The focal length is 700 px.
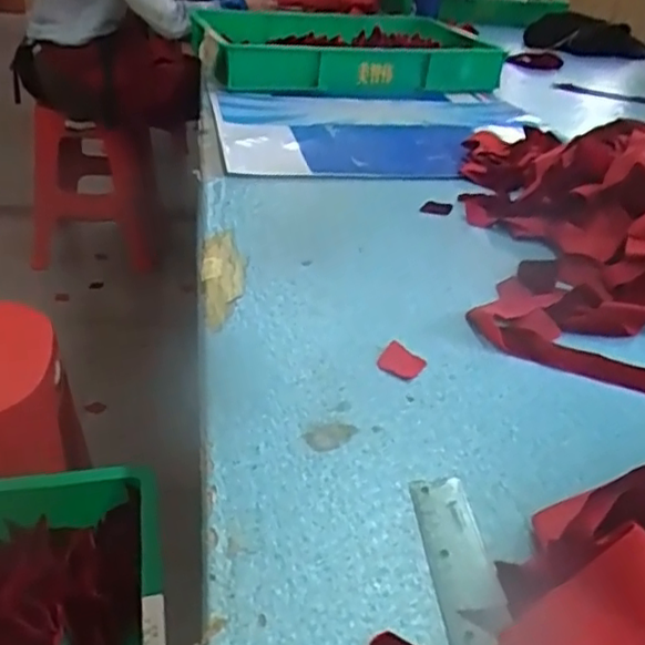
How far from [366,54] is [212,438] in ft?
2.989

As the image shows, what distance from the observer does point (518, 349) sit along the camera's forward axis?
0.570 metres

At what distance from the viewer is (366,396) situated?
0.504m

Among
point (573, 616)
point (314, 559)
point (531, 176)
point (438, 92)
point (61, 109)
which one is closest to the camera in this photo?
point (573, 616)

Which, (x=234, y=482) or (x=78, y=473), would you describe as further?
(x=78, y=473)

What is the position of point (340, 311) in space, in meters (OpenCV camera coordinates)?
(0.016, -0.009, 0.607)

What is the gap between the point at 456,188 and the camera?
862 mm

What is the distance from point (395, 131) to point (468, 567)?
31.15 inches

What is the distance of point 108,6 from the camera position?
64.73 inches

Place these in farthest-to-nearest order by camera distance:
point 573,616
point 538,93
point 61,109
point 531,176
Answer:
point 61,109, point 538,93, point 531,176, point 573,616

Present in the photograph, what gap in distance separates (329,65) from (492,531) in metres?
0.951

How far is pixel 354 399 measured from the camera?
500 mm

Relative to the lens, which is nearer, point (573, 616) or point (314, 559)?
point (573, 616)

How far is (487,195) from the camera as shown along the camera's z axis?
0.856 metres

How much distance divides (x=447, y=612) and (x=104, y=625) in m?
0.338

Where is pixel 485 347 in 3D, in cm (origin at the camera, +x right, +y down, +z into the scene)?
(13.3, 2.0, 57.2)

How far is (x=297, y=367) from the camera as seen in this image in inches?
20.72

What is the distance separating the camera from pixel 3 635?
550mm

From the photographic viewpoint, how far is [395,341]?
0.564m

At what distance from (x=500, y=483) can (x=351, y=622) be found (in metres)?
0.142

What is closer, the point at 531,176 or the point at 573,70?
the point at 531,176

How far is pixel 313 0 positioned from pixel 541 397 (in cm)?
182.5

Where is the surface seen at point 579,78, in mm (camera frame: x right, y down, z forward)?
(662, -631, 1803)
